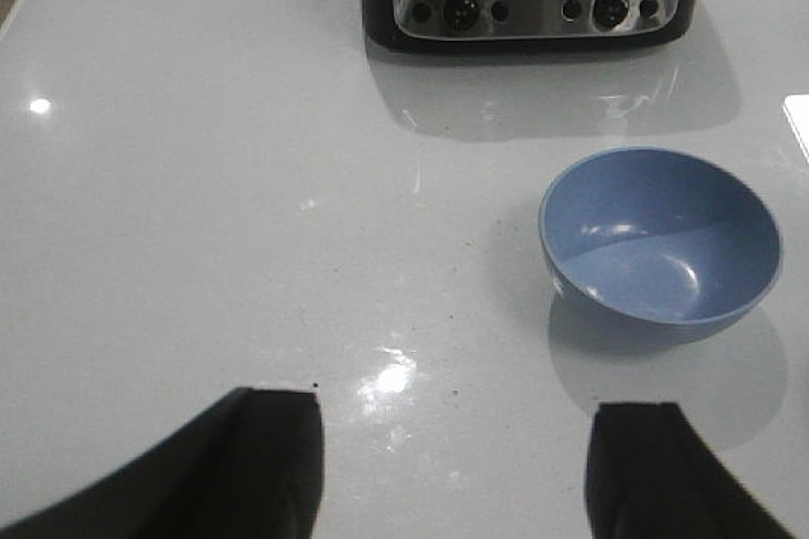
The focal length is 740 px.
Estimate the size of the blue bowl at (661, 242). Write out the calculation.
Real size ~ 13.3 cm
Edge pixels: (549, 191), (764, 294)
Size in pixels = sqrt((764 - 549)**2 + (294 - 191)**2) = 238 px
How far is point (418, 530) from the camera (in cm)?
36.3
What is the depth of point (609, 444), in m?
0.10
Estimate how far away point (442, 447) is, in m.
0.39
